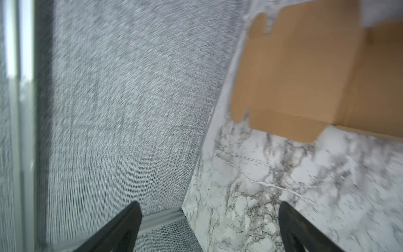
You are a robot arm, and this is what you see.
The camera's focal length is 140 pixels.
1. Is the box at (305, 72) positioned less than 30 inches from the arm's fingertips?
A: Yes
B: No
A
